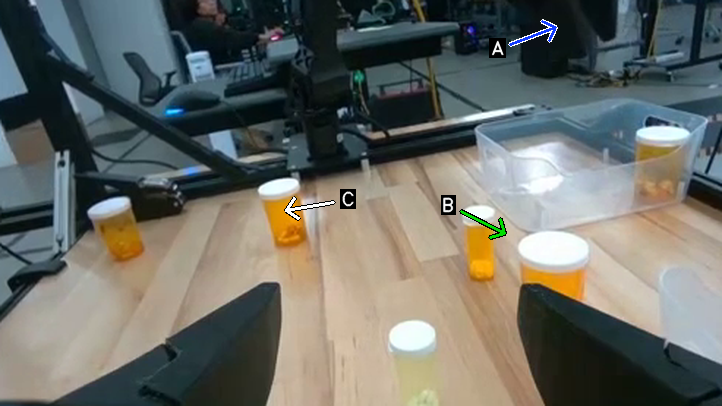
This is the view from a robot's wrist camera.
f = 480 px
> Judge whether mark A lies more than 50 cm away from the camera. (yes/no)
No
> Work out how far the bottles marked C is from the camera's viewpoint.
Somewhere near 53.1 cm.
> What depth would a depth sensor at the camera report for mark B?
I'd estimate 48.6 cm.
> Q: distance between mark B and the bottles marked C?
Estimated: 23.5 cm.
